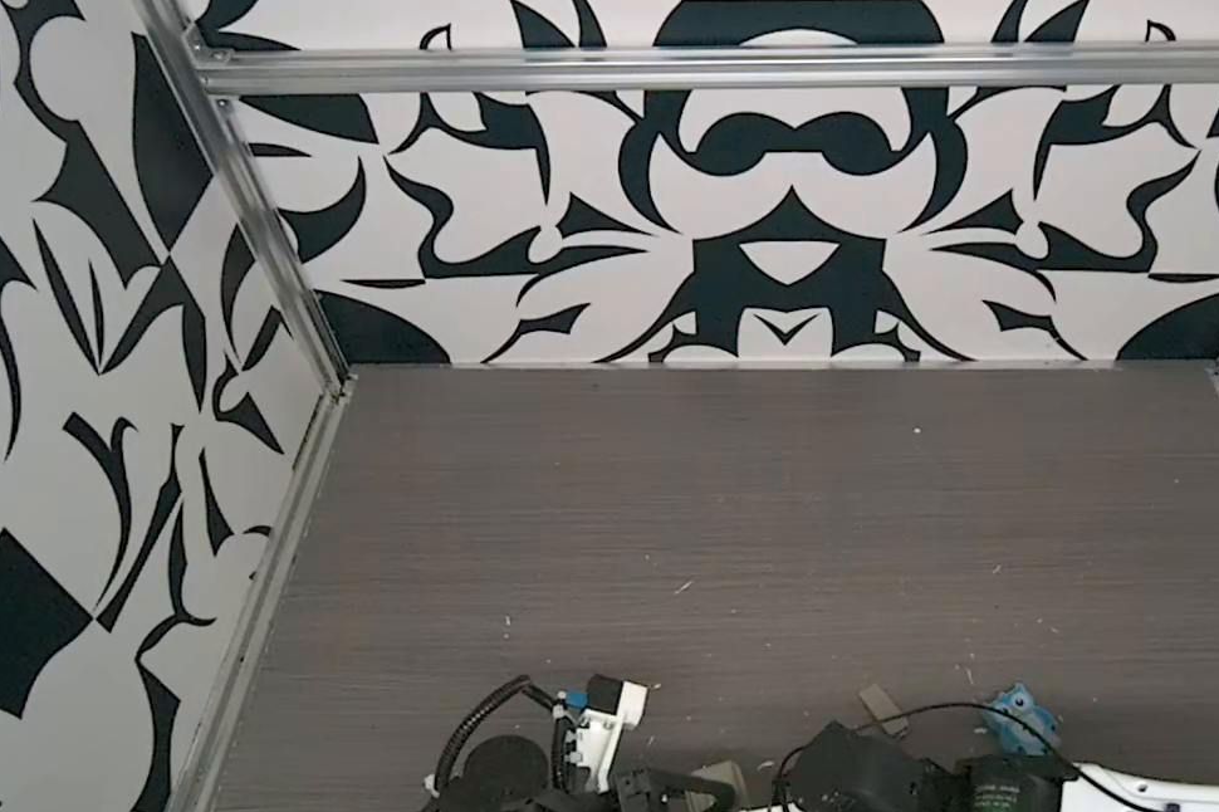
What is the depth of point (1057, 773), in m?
0.549
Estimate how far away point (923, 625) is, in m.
1.003
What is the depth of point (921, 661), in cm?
97.1
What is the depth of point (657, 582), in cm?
103.1
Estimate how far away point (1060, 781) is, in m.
0.546
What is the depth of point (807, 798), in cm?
56.8
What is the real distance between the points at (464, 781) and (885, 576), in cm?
53.5
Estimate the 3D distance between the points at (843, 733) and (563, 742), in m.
0.248
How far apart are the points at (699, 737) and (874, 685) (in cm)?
18.0
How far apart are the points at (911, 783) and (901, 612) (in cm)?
45.2
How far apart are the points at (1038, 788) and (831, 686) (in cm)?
41.5
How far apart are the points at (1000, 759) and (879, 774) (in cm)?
7.6
